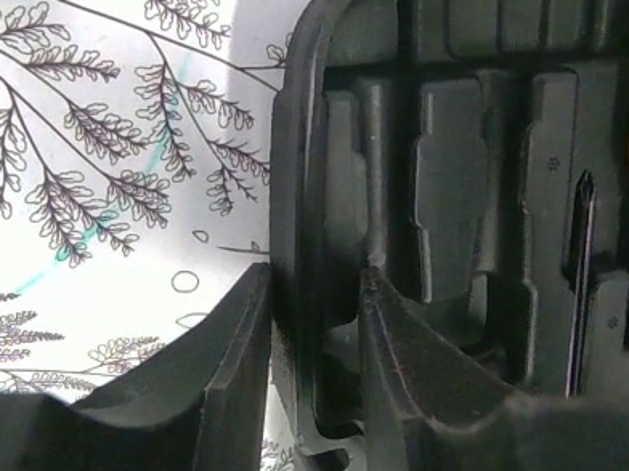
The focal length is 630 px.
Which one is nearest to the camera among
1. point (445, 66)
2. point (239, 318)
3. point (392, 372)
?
point (392, 372)

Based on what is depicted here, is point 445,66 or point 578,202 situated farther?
point 578,202

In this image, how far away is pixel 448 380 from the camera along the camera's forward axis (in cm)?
8.4

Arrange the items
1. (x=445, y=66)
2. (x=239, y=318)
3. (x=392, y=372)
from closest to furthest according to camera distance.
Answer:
1. (x=392, y=372)
2. (x=239, y=318)
3. (x=445, y=66)

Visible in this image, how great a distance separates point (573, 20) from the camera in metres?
0.145

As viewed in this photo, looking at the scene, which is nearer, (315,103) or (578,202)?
(315,103)

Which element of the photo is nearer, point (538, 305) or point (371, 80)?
point (371, 80)

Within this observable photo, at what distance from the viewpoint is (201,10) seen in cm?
13.1

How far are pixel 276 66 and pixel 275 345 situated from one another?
0.066 metres

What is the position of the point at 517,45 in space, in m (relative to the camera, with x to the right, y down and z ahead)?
(0.047, -0.044, 0.141)

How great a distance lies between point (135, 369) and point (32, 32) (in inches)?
2.89

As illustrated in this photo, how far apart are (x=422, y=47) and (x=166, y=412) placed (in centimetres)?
9.5

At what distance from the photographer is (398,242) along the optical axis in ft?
0.467

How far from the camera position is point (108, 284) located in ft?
0.465

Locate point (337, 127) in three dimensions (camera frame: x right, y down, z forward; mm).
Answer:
(5, -22, 126)

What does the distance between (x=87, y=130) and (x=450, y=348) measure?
8.6 cm

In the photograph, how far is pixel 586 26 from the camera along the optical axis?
14.7 centimetres

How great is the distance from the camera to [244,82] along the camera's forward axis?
139mm

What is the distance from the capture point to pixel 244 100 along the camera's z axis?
140 mm

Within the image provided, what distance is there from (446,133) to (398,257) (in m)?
0.030

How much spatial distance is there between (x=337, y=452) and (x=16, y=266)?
8.4 centimetres

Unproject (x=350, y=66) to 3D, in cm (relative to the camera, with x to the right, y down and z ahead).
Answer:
(0.8, -3.6, 13.0)

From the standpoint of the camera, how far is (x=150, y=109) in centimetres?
13.3
